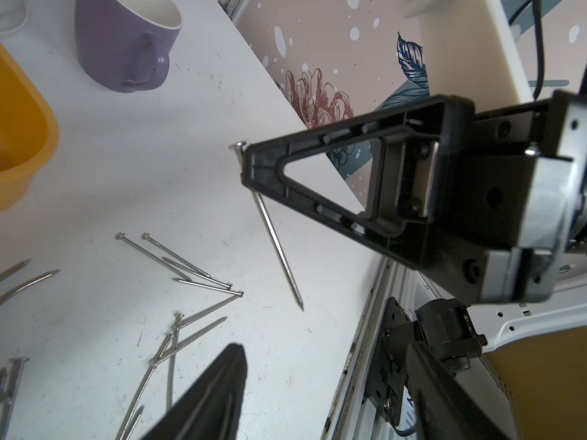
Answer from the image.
1. Sideways and up-down adjustment to point the claw at the purple mug?
192 millimetres left, 128 millimetres up
2. How far ahead of the fingertips, along the gripper's axis, is the purple mug?
227 millimetres
